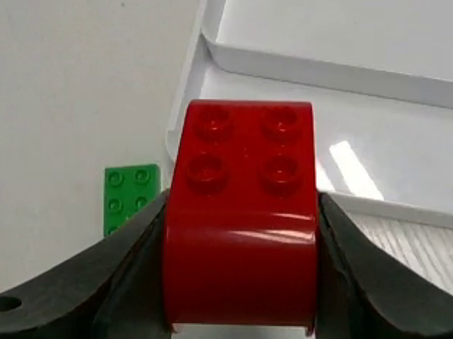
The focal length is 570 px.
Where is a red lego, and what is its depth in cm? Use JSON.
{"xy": [239, 262], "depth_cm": 11.8}
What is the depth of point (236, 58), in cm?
32.9
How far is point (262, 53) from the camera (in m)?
0.318
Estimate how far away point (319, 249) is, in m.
0.115
